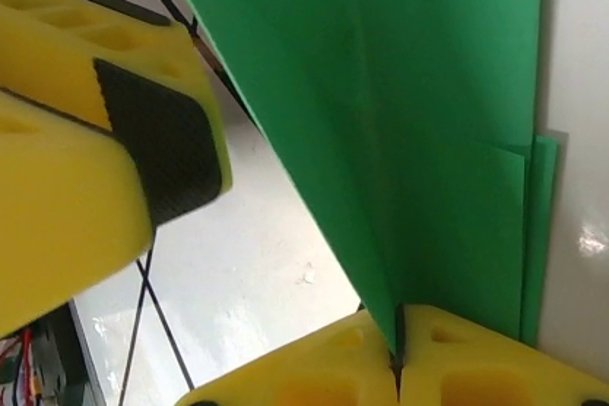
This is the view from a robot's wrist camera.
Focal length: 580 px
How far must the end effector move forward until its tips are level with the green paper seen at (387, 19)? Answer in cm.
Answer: 2.0 cm
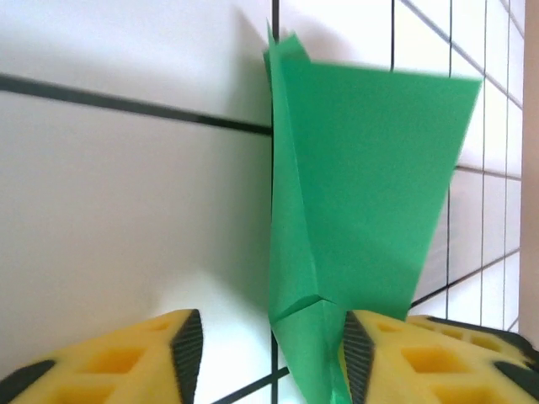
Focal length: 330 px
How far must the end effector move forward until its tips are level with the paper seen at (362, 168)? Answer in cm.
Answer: 4.8 cm
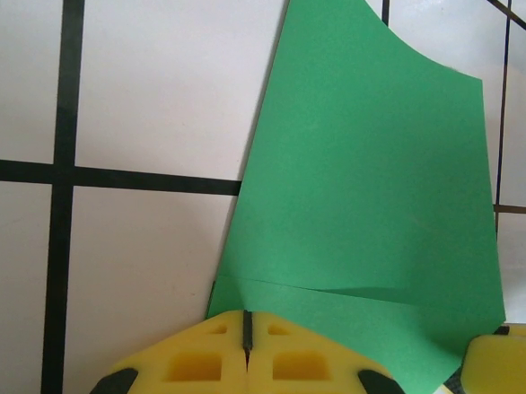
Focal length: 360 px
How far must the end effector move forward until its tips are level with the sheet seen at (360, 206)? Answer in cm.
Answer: 3.9 cm
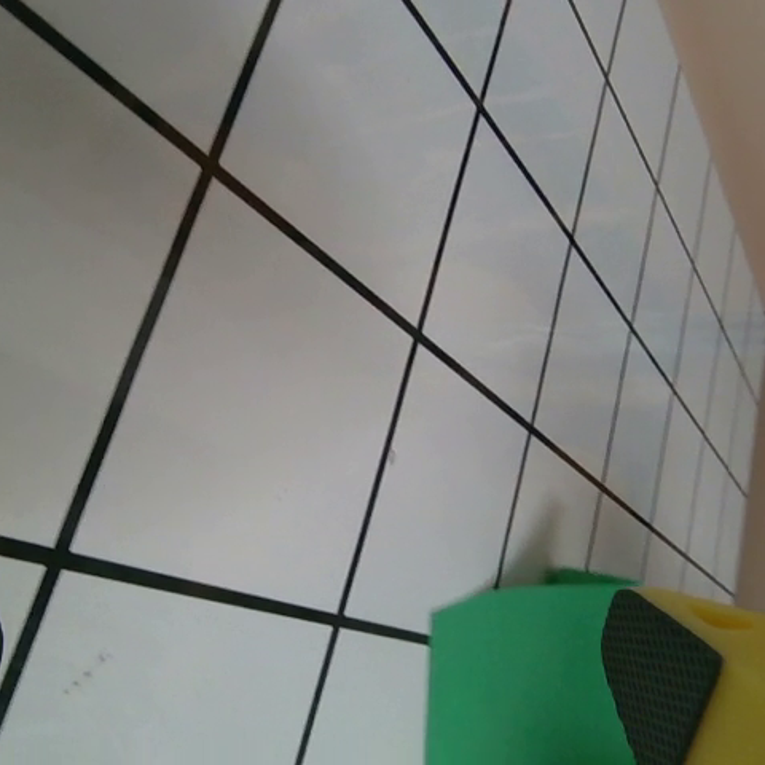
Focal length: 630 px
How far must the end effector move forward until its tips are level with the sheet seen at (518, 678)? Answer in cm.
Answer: 11.1 cm
